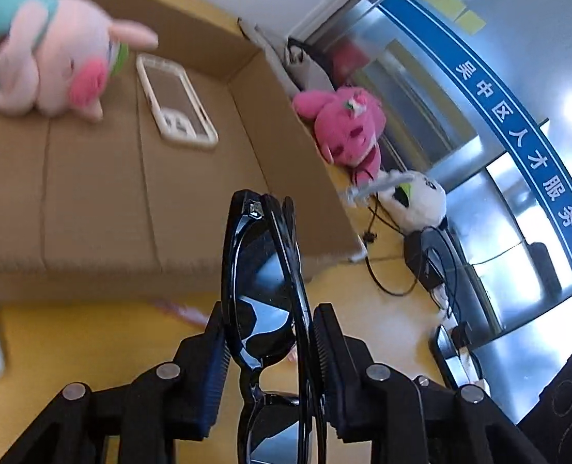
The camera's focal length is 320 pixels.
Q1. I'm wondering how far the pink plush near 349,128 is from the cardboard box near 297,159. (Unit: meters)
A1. 0.235

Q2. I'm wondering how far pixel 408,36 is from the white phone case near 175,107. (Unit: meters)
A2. 0.835

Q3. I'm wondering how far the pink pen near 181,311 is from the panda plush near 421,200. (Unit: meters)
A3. 0.571

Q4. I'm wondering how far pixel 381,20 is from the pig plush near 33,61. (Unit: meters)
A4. 1.053

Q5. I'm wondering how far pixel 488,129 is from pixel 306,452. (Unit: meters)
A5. 0.855

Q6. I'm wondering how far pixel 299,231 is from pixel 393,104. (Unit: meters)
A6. 0.702

